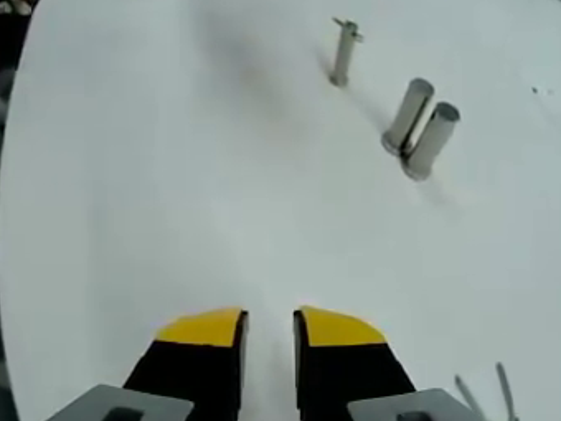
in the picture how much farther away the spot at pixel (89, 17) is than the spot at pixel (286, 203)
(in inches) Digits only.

5

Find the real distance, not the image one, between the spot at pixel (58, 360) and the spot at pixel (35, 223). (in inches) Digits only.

4

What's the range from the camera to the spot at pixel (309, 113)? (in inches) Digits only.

11

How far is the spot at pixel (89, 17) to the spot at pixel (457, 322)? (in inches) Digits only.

20

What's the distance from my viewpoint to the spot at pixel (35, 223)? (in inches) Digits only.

8

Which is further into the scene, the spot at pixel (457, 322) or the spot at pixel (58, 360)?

spot at pixel (457, 322)

